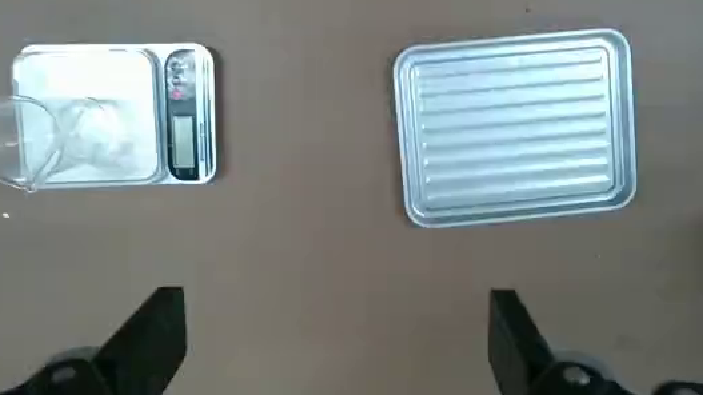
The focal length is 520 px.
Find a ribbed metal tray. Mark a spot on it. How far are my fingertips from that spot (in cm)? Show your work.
Where the fingertips would meet: pixel (340, 296), depth ~ 15.6 cm
Ribbed metal tray: pixel (518, 124), depth ~ 57.0 cm
Ahead = object depth - fingertip depth = 57.0 - 15.6 = 41.4 cm
Right of the fingertips ~ 17.4 cm
Down from the fingertips ~ -5.5 cm
Straight-line distance = sqrt(ahead**2 + right**2 + down**2) = sqrt(41.4**2 + 17.4**2 + (-5.5)**2) = 45.2 cm
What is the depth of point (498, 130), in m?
0.57
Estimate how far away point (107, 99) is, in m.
0.54
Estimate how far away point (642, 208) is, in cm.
58.3
